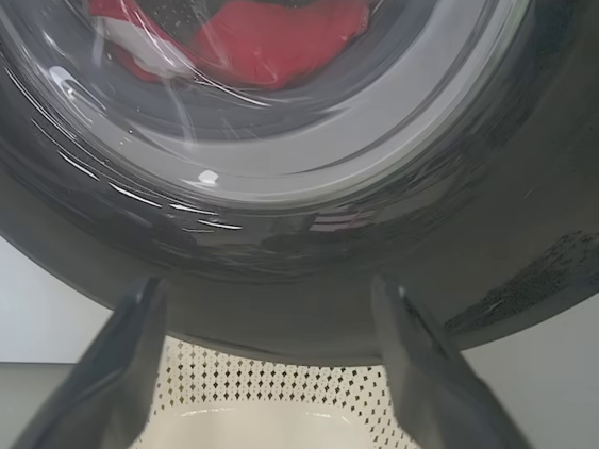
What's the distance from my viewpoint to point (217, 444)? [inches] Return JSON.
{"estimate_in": 20.6}
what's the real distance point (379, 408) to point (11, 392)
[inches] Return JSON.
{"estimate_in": 15.2}
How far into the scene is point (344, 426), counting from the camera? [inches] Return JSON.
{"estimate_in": 22.7}
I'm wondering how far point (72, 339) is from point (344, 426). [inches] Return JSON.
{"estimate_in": 12.2}
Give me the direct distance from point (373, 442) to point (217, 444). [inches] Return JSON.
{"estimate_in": 6.7}
